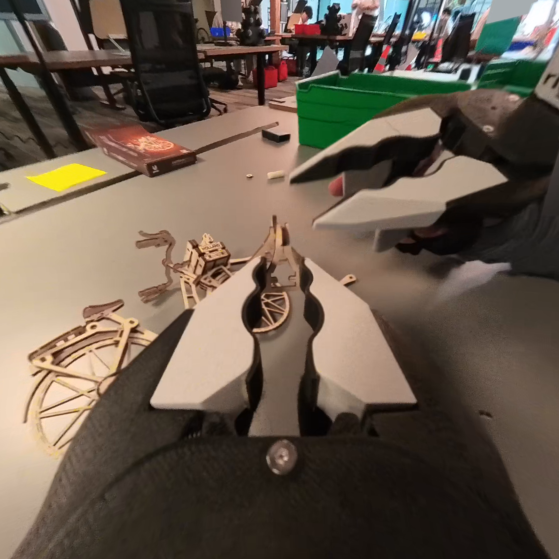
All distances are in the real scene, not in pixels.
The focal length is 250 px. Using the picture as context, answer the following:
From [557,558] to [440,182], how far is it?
7.37 inches

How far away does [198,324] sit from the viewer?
8.8 centimetres

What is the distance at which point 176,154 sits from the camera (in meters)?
0.42

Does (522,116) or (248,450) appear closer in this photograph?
(248,450)

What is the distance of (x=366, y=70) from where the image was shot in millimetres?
3828

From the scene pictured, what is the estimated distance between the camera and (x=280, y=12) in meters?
4.80

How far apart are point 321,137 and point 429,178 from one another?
430mm

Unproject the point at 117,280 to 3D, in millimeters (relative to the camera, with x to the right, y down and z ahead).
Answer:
(-153, 2, 241)

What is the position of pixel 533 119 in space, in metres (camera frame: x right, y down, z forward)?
(0.147, -0.092, 0.145)

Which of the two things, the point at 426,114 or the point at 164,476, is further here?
the point at 426,114

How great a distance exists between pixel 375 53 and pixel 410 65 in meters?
0.68

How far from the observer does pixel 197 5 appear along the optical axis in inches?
180.99

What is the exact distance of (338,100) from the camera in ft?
1.43

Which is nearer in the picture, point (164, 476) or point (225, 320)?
point (164, 476)

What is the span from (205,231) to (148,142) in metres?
0.29

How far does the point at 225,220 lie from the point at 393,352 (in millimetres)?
282

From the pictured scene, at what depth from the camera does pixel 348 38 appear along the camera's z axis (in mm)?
3466

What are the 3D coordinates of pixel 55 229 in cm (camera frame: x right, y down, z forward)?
(-26.1, -5.7, 30.1)

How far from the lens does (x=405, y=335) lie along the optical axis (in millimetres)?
200

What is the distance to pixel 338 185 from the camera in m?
0.21

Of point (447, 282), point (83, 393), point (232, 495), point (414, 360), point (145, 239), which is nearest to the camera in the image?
point (232, 495)

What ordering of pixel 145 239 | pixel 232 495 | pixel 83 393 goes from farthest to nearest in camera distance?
pixel 145 239 > pixel 83 393 > pixel 232 495

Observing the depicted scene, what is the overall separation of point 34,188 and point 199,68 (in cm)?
198.7
